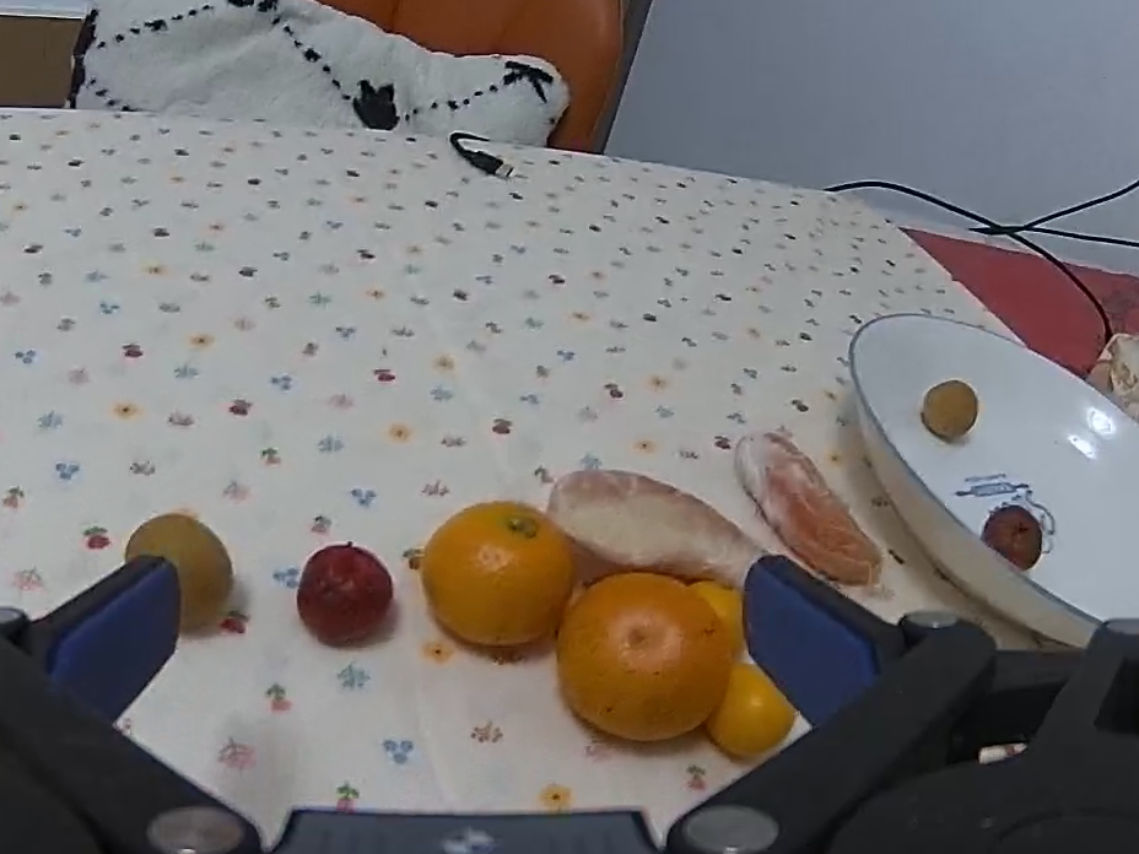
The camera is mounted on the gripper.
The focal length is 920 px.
Moving the dark red fruit at x=340, y=589 over to the white plate at x=1132, y=534 requires a horizontal shift in the frame to the right.
The depth of the white plate at x=1132, y=534 relative to the dark red fruit at x=340, y=589, from the camera's perspective: farther.
